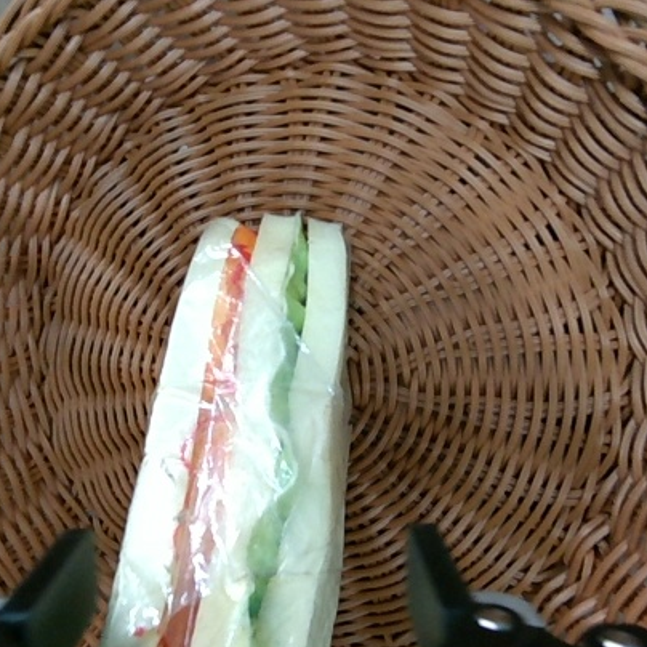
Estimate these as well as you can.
how far is the basket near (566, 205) away from the gripper tips
Answer in inches.
Distance is 5 in.
